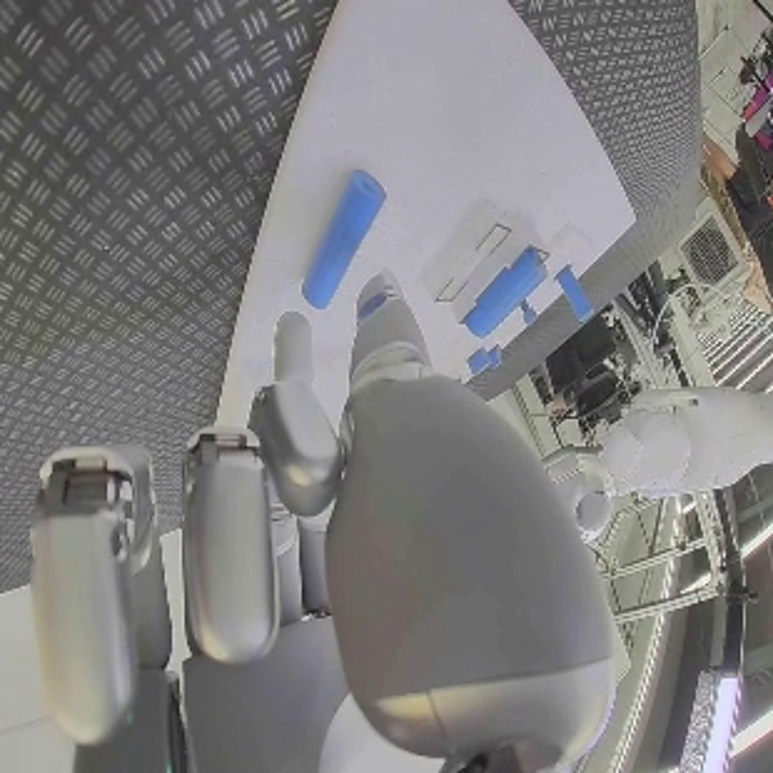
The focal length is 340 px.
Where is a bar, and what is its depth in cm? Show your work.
Pixel: (345, 238)
Opposite edges: (315, 305), (371, 177)
Size in the image = √((371 - 315)² + (305 - 177)²) = 140 px
Physical size ≈ 5.2 cm
Distance = focal length × physical size / size in the image = 340 × 5.2 / 140 = 12.6 cm
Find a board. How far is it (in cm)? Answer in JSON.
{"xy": [405, 96], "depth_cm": 9.7}
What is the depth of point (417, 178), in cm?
13.1
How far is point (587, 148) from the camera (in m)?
0.152
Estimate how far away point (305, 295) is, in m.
0.151
